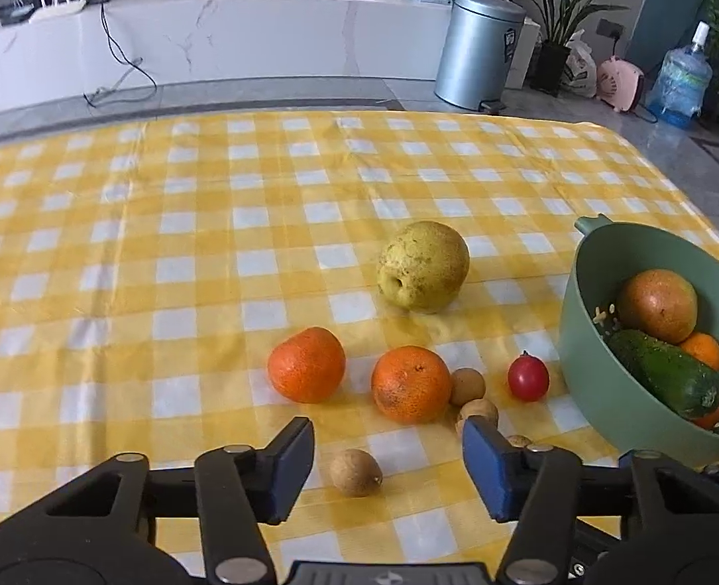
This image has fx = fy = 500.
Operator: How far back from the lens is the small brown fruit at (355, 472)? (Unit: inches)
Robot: approximately 9 inches
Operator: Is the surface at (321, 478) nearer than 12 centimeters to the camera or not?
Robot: no
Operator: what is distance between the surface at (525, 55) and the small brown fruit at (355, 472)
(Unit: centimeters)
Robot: approximately 195 centimeters
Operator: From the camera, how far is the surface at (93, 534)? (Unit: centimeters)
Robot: approximately 6 centimeters
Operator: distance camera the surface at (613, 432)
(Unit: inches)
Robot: approximately 10 inches
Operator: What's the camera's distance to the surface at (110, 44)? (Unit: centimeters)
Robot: approximately 133 centimeters
